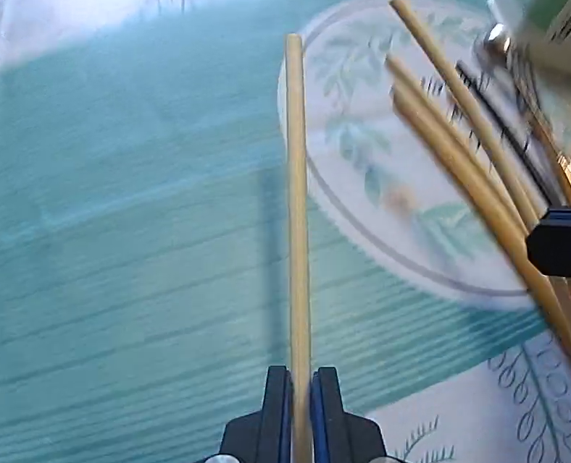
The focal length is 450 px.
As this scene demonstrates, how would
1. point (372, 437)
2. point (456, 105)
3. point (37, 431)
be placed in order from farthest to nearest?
1. point (456, 105)
2. point (37, 431)
3. point (372, 437)

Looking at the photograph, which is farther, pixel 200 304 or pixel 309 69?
pixel 309 69

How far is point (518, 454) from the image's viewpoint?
14.9 cm

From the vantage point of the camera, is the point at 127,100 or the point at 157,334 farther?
the point at 127,100

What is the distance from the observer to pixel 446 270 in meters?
0.178

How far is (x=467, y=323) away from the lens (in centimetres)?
17.0

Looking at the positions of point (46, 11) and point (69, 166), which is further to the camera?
point (46, 11)

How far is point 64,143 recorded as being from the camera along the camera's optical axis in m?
0.188

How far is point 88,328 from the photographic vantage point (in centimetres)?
15.7

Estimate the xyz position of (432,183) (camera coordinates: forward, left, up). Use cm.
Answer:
(19.4, -6.6, 2.2)

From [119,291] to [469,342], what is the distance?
14.1 centimetres

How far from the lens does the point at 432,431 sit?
0.152 metres

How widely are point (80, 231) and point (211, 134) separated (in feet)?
0.231

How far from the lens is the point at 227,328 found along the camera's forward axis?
16.2cm

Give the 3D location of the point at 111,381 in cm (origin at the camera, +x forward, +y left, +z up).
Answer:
(15.1, 6.5, -5.5)

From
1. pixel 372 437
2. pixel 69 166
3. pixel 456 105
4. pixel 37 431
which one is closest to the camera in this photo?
pixel 372 437

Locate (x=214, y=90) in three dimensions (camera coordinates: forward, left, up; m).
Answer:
(0.204, 0.034, 0.068)

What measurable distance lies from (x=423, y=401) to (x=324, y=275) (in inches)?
2.49

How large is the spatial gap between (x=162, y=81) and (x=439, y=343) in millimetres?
174

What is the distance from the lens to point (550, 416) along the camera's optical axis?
156 millimetres

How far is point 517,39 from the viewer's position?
229 millimetres

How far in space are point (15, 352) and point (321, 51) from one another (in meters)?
0.202

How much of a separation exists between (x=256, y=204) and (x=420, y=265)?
72mm
